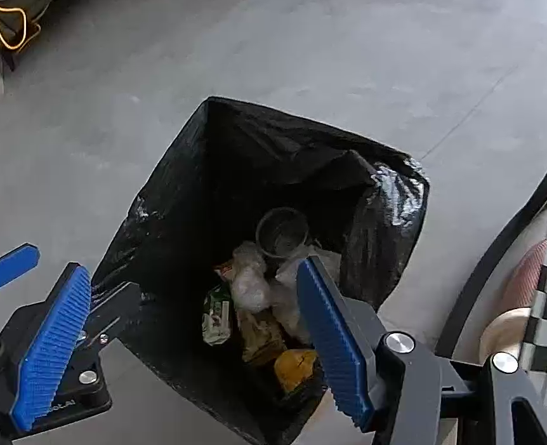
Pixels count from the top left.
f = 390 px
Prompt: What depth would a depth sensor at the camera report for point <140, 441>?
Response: Roughly 57.1 cm from the viewpoint.

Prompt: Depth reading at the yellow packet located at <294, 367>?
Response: Roughly 50.4 cm from the viewpoint.

